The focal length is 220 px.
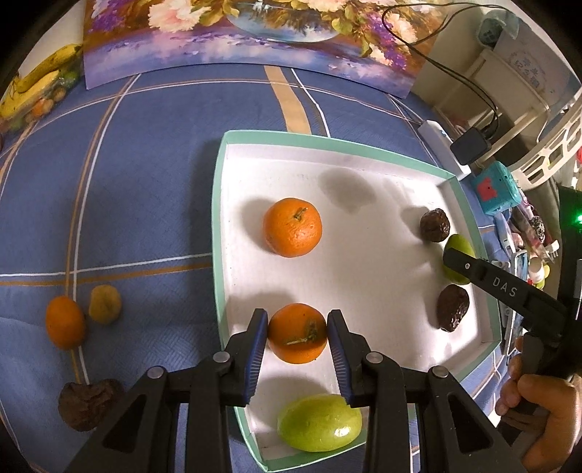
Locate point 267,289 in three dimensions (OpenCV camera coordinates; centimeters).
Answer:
(-1.8, 2.2, 14.4)

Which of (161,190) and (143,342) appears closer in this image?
(143,342)

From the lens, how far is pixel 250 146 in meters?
0.160

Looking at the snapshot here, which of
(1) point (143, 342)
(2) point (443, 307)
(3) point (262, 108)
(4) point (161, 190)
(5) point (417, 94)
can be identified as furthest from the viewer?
(5) point (417, 94)

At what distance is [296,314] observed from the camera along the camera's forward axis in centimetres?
11.3

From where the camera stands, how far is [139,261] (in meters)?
0.125

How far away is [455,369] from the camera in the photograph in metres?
0.163

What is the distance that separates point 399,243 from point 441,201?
5.02 inches

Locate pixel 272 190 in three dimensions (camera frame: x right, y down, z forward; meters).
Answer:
(-0.017, -0.052, 0.169)

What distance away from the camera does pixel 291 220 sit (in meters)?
0.131

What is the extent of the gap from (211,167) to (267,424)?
193 mm

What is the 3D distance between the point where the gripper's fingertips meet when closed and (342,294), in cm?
4.6

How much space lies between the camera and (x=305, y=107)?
212 millimetres

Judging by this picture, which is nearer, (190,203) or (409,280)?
(190,203)

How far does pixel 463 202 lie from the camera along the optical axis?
0.743 feet

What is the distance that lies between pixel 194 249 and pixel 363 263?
0.417ft

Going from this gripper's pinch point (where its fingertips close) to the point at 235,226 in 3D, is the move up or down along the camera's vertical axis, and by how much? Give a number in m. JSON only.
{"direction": "up", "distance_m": 0.055}

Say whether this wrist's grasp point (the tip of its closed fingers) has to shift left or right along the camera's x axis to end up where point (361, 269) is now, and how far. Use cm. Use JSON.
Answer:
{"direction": "right", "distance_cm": 5.3}

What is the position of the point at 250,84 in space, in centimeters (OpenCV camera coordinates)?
(-5.4, -21.1, 21.1)

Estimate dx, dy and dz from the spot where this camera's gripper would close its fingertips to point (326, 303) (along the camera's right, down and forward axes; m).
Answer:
(0.023, -0.002, 0.022)

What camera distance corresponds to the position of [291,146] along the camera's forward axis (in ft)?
0.558

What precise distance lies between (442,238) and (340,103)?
0.216m

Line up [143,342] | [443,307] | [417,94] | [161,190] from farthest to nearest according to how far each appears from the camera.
1. [417,94]
2. [443,307]
3. [161,190]
4. [143,342]

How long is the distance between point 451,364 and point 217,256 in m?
0.241

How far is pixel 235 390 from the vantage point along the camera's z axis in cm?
6.3

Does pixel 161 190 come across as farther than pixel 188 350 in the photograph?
Yes

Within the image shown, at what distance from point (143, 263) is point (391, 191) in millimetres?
233
